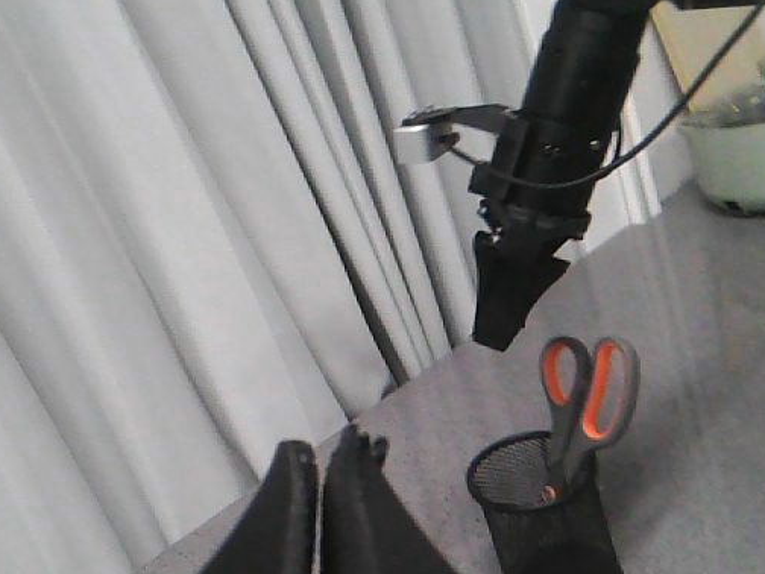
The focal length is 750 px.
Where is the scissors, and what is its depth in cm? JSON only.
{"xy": [579, 433], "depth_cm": 49.6}
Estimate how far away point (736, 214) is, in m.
1.09
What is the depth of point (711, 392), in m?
0.70
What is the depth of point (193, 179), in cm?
73.0
